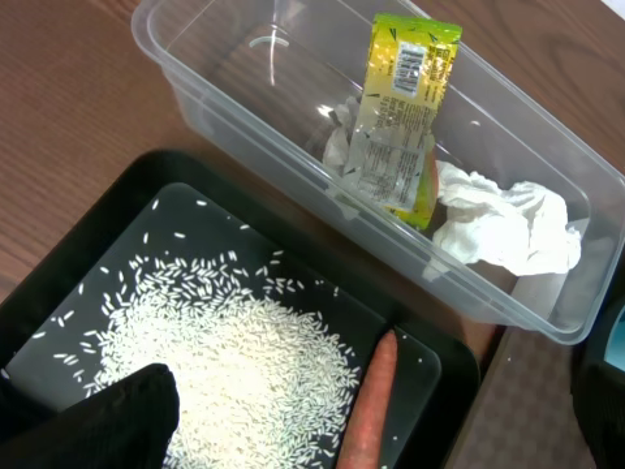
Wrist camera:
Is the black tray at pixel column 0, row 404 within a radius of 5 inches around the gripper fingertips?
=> no
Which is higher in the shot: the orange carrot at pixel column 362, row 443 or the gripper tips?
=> The gripper tips are higher in the shot.
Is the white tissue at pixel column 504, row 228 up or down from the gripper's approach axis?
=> Go down.
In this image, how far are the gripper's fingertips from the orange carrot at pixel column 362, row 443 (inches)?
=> It's 8.3 inches.
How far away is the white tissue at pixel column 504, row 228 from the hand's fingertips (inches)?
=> I'd put it at 9.2 inches.
